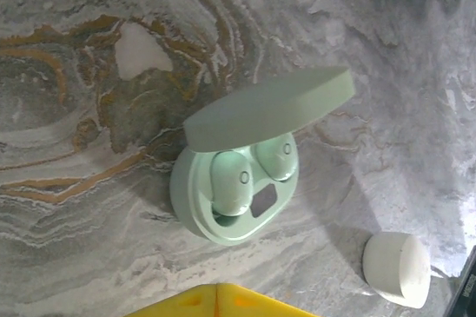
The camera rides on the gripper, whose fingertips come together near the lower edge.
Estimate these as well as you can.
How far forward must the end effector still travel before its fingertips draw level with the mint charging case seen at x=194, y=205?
2.5 cm.
